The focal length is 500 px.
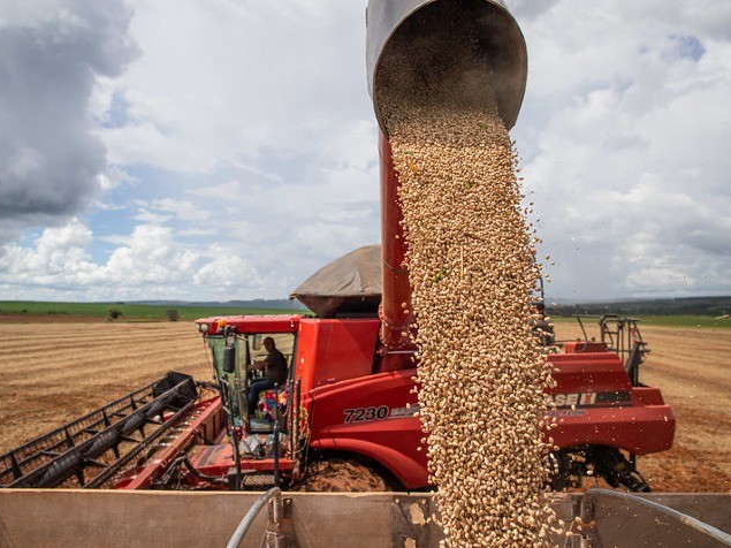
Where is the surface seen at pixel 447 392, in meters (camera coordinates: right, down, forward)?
(0.43, 0.62, 2.66)

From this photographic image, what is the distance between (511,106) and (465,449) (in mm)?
2193

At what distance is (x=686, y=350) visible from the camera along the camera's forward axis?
24184 millimetres

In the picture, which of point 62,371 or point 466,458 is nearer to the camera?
point 466,458

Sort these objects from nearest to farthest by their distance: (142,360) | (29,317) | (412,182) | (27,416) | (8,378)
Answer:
(412,182)
(27,416)
(8,378)
(142,360)
(29,317)

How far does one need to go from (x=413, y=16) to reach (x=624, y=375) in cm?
356

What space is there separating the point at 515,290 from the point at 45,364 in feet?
62.4

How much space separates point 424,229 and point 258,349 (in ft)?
7.20

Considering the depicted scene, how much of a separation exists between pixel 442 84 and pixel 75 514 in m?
3.34

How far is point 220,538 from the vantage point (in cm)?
258

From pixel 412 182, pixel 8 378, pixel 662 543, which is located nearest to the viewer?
pixel 662 543

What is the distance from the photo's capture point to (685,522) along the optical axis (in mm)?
2077

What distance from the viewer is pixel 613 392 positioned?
459 cm

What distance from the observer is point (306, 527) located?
2.60 m

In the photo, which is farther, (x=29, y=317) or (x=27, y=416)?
(x=29, y=317)

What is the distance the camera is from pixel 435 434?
8.75 feet

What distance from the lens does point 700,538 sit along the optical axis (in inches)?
87.8

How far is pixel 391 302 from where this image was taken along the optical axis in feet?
11.8

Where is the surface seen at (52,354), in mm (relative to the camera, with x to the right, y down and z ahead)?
(-12846, 3283, 20385)

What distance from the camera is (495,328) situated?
2744mm

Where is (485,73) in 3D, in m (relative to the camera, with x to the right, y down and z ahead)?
(0.79, -1.33, 3.36)

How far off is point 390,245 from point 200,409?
180 inches
